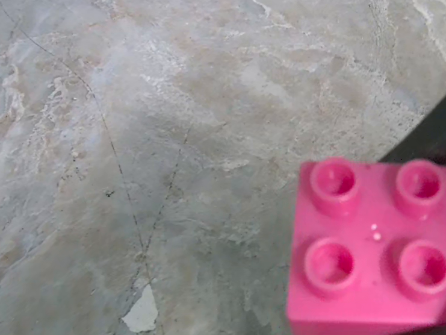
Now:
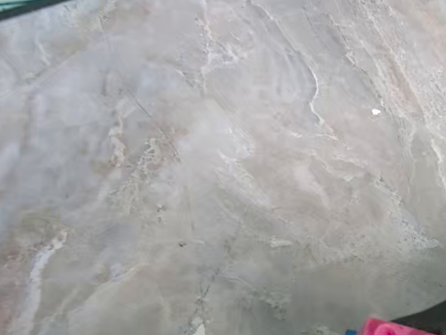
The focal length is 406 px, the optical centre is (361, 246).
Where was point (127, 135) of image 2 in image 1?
[25, 81]
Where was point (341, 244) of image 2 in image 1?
[316, 149]
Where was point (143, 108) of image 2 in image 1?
[41, 47]
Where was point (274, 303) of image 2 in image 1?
[239, 238]
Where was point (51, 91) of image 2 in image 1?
out of view
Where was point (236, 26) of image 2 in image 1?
out of view
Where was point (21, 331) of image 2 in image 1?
out of view
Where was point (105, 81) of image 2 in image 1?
out of view
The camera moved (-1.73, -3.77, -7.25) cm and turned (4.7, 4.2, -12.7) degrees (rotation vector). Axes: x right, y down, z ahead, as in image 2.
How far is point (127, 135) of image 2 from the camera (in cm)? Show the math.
Same point in image 1: (25, 81)
Lens distortion: small, but non-square pixels can throw off triangulation
Estimated depth ~ 30.9 cm
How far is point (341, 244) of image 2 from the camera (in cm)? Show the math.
Same point in image 1: (316, 149)
Lens distortion: small, but non-square pixels can throw off triangulation
Estimated depth ~ 30.3 cm
